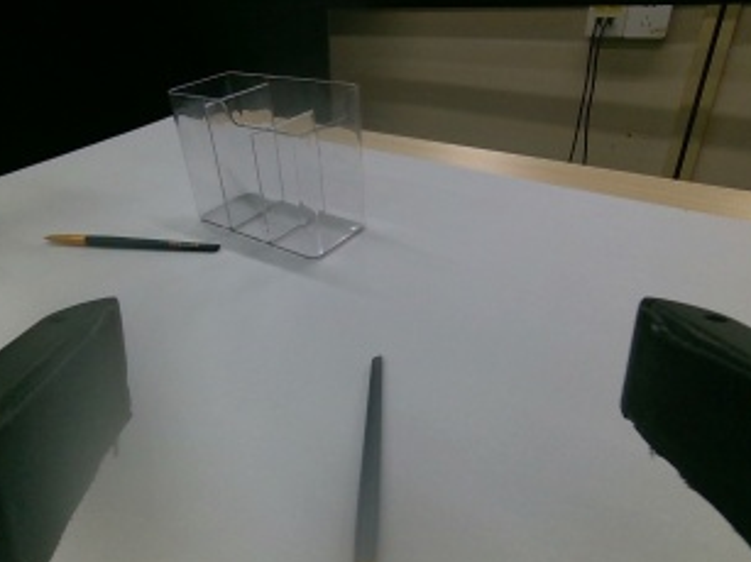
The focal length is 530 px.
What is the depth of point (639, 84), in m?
1.322
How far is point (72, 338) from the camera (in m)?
0.077
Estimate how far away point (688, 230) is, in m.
0.340
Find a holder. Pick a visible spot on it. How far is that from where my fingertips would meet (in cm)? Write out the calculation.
Where the fingertips would meet: at (366, 313), depth ≈ 11.2 cm
Holder: at (275, 162), depth ≈ 32.5 cm
Forward = object depth - fingertip depth = 32.5 - 11.2 = 21.3 cm
Right of the fingertips ≈ -3.9 cm
Down from the fingertips ≈ -8.0 cm
Straight-line distance = √(forward² + right² + down²) = √(21.3² + (-3.9)² + (-8.0)²) = 23.1 cm
